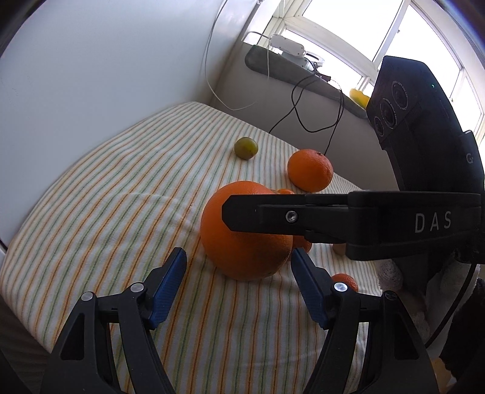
### What does the green fruit near column 245, row 147 measure across in cm? Number only.
3.2

### Which one is less deep in the scene, the windowsill near column 283, row 70 or the striped cloth near column 132, row 200?
striped cloth

### camera to the green fruit near column 245, row 147 distance pls
Give it in cm. Number only.
25.5

